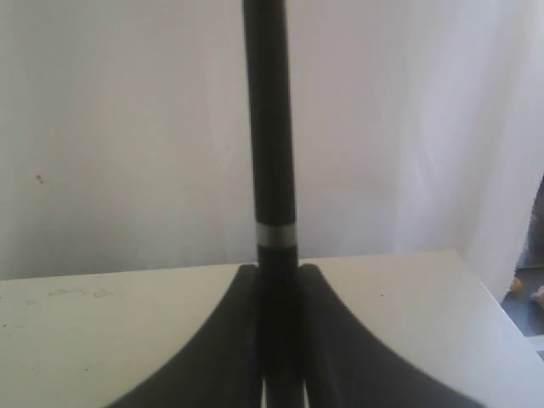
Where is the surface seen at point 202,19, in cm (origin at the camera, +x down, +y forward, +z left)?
(-18.2, 46.1, 7.5)

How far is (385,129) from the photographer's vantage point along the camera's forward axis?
0.55m

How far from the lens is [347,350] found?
75 mm

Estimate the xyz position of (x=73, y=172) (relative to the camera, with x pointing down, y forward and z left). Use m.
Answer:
(-0.018, 0.529, 0.248)

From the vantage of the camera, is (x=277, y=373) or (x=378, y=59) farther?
(x=378, y=59)

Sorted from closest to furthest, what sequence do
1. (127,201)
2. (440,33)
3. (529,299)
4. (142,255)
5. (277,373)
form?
(277,373), (440,33), (127,201), (142,255), (529,299)

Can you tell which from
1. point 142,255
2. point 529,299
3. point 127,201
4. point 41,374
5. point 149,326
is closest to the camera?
point 41,374

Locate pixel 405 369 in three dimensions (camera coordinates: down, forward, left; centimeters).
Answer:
(3.0, 6.9, -2.2)

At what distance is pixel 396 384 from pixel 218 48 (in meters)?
0.46

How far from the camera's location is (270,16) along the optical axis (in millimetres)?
86

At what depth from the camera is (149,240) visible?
23.30 inches

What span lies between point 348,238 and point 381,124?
18.1 centimetres

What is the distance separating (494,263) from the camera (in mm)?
658

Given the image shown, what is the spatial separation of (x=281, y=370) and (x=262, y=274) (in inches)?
0.92

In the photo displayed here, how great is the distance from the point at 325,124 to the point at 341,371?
487 mm

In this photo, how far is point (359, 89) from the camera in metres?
0.52

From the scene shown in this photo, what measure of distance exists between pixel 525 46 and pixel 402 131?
174 millimetres

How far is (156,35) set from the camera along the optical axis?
1.518 feet

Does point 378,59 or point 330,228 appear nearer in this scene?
point 378,59

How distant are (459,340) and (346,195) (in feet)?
0.77

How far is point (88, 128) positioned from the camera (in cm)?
50.5

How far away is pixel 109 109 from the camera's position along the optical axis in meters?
0.50

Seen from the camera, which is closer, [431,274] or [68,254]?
[431,274]
